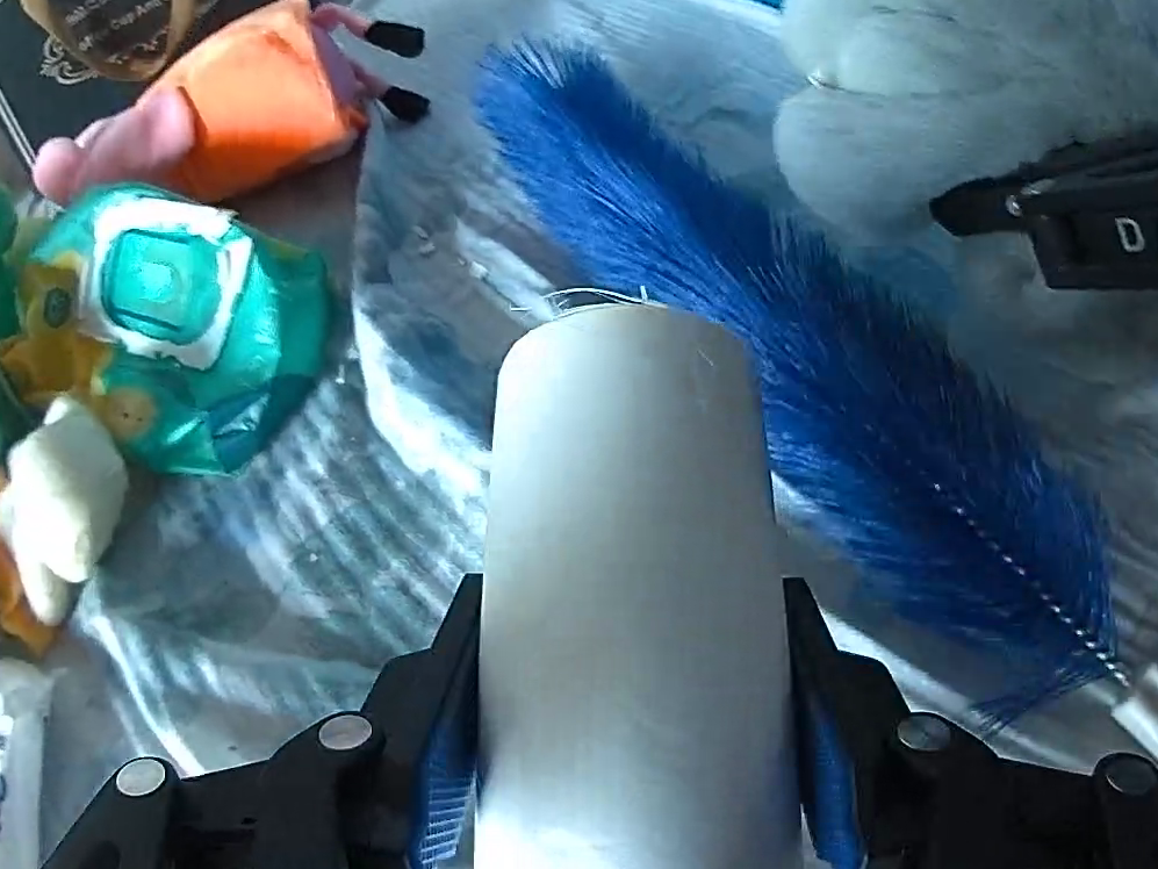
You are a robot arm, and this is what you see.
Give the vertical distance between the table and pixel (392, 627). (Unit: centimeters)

~0.0 centimeters.

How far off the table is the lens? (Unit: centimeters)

~17.2 centimeters.

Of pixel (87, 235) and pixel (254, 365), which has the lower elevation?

Pixel (254, 365).

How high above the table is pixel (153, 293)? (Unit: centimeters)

~3.4 centimeters.

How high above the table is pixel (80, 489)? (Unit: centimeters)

~3.6 centimeters.

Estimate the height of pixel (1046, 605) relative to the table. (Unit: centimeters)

~1.6 centimeters.

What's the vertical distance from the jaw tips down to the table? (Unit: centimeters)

~4.8 centimeters.

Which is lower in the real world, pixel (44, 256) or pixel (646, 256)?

Pixel (646, 256).

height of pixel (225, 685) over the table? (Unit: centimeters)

~0.0 centimeters.

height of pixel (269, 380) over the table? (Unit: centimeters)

~2.1 centimeters.

